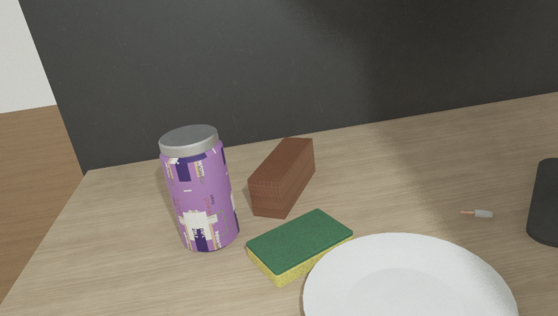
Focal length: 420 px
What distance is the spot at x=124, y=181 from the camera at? Maybe 77.3cm.
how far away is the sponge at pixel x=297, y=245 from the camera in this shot Around 49.7cm.
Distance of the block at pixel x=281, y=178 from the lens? Roughly 57.7cm.
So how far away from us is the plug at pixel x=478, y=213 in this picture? I'd estimate 53.6cm.
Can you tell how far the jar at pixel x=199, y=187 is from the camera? Looks like 50.0cm.
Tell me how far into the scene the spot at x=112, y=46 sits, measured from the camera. Around 74.8cm.
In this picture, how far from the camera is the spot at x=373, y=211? 58.3cm or so.
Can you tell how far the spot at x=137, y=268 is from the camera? About 53.5cm from the camera.
